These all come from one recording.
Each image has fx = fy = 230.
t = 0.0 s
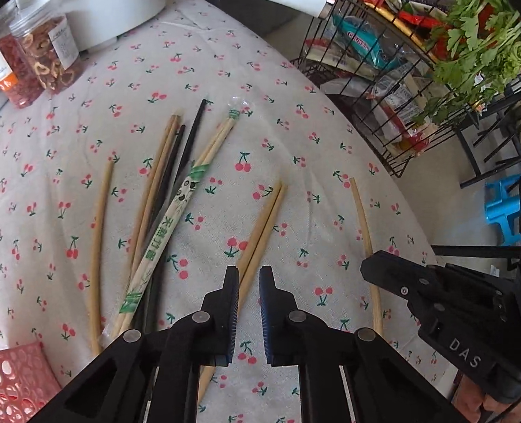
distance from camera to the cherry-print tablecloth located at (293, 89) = 21.2 cm
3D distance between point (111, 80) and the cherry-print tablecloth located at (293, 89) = 19.6 cm
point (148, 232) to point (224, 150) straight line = 8.6 cm
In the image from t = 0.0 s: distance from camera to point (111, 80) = 16.8 cm
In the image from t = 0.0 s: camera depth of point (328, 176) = 18.8 cm
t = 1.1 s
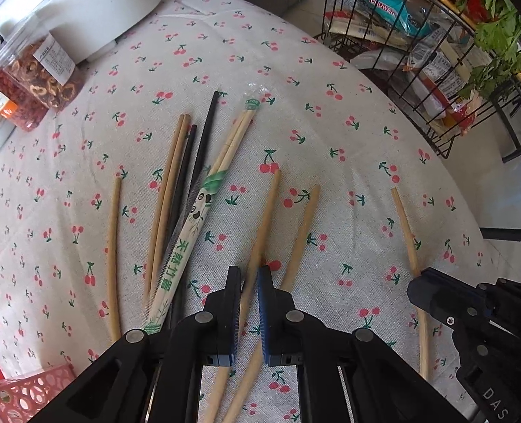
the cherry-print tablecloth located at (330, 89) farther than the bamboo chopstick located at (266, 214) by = 2.3 cm
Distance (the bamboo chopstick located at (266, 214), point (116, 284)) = 11.1 cm
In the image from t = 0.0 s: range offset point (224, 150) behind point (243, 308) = 3.2 cm
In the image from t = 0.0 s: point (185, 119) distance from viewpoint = 17.5 cm
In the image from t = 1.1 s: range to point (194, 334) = 6.6 cm
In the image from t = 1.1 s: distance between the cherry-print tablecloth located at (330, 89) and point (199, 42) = 13.6 cm
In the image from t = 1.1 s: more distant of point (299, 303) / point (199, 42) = point (199, 42)
